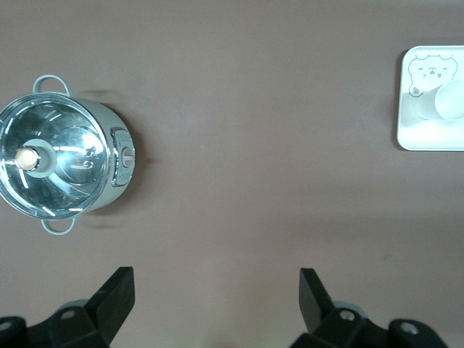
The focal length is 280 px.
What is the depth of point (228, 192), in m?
0.656
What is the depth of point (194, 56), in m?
0.626
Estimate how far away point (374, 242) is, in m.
0.652
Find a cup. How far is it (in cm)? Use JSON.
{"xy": [442, 103], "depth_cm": 57.8}
